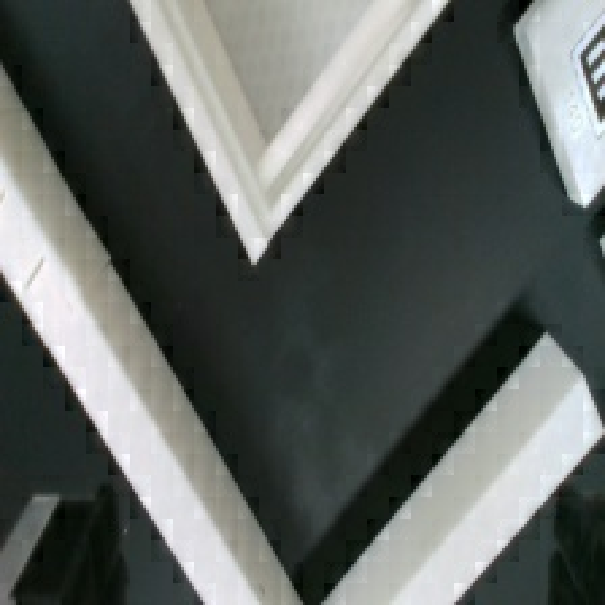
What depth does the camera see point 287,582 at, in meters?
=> Approximately 0.233 m.
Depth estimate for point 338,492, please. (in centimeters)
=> Roughly 22.7 cm from the viewpoint.
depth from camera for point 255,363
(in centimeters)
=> 21.4 cm.
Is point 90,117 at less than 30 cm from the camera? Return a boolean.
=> True
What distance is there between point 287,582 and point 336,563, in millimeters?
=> My estimate is 27 mm.
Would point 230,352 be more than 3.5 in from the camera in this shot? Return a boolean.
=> True
